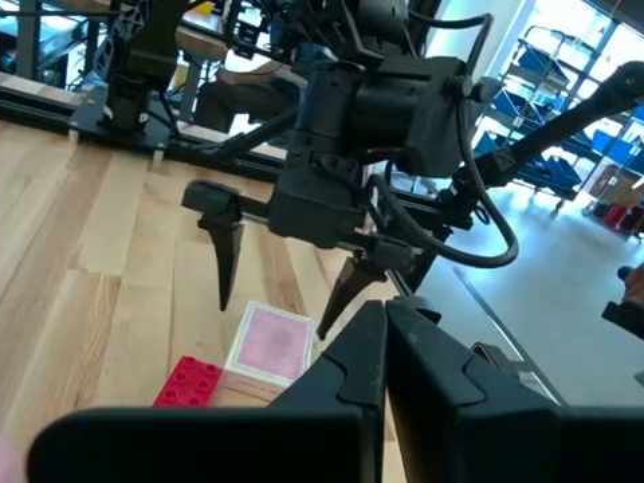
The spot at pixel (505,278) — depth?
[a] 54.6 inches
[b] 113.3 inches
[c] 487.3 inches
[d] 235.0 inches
b
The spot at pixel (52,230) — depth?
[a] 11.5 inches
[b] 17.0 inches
b
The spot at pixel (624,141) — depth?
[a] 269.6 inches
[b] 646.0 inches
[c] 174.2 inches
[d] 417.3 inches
c
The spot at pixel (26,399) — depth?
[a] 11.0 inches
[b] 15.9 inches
a
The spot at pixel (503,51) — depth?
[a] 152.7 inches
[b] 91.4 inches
a
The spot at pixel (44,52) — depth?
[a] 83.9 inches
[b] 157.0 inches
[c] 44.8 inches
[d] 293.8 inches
a
